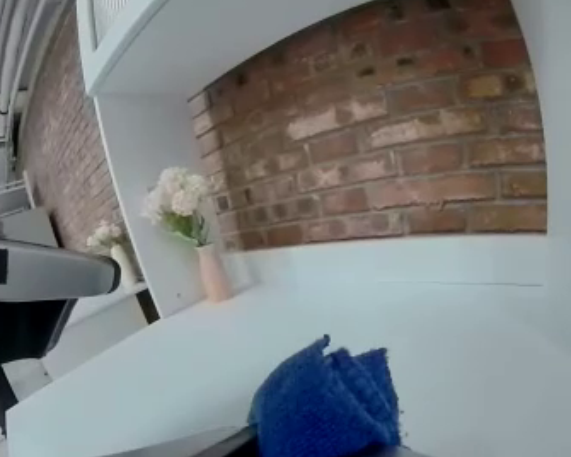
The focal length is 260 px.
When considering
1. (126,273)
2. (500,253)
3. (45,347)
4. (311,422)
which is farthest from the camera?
(126,273)

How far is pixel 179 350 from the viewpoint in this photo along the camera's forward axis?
0.36m

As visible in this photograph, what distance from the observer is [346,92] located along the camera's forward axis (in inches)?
20.64

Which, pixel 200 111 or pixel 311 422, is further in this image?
pixel 200 111

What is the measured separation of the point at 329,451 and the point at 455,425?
0.549 ft

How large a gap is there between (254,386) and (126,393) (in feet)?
0.61

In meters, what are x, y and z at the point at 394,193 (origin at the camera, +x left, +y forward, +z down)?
(-0.217, 0.514, -0.076)

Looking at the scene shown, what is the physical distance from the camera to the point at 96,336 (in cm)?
81.8

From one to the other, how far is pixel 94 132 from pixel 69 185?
2.208ft

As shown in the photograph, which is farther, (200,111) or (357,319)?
(200,111)

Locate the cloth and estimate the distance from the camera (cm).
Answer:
[319,415], 6.3 cm

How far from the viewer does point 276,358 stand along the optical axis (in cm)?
28.7

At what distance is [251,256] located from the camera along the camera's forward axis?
2.099ft

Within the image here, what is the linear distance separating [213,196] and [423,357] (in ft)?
2.30

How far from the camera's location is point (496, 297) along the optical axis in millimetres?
316

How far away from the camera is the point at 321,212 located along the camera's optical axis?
0.61 m

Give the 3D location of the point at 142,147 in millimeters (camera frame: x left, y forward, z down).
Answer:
(307, 537, -190)

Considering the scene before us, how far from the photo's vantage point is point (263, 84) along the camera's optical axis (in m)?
0.62
